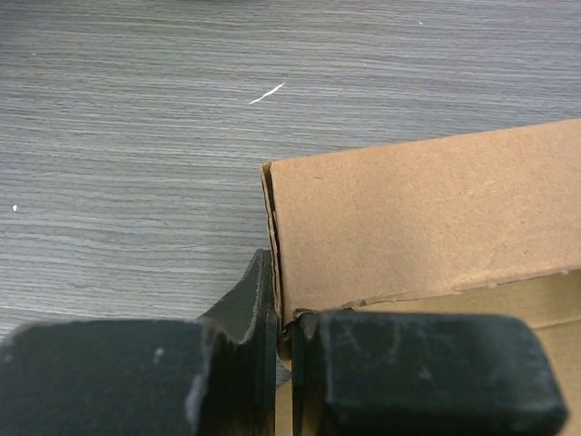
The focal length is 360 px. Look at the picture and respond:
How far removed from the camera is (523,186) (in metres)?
0.11

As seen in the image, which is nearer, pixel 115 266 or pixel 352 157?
pixel 352 157

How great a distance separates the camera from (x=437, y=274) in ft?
0.33

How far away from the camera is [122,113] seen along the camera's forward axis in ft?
0.70

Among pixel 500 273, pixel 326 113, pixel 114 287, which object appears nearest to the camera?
pixel 500 273

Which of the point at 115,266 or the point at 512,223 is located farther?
the point at 115,266

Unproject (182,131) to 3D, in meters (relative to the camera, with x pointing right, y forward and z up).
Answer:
(-0.064, 0.210, 0.052)

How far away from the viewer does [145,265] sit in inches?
7.36

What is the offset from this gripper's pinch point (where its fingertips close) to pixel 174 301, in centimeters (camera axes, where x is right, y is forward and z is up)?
(-5.6, 3.2, -2.3)

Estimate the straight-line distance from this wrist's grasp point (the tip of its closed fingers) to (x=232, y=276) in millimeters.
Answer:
46

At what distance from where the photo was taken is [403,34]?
0.751 feet

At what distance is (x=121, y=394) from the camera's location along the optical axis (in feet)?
0.10

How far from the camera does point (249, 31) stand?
9.11 inches

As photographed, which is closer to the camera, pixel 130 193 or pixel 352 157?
pixel 352 157

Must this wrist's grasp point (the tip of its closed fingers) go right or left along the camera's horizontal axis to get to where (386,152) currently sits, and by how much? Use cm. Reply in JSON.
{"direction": "right", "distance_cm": 3.4}

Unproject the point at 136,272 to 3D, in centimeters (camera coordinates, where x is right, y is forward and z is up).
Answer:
(-8.1, 18.6, -2.7)

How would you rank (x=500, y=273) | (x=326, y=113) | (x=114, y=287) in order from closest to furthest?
(x=500, y=273)
(x=114, y=287)
(x=326, y=113)

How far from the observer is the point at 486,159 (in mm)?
113

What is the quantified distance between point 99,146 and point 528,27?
11.02 inches

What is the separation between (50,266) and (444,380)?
0.694 feet

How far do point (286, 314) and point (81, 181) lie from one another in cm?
16.5

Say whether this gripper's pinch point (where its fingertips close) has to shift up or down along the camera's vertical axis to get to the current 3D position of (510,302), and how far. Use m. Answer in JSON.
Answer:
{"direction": "down", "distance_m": 0.022}

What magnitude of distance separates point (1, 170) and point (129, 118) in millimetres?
78

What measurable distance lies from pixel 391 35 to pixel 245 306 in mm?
212

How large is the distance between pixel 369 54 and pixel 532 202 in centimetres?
15.6

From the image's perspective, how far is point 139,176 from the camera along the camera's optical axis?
7.96 inches

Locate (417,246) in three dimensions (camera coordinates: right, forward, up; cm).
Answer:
(3.6, 10.3, -0.8)
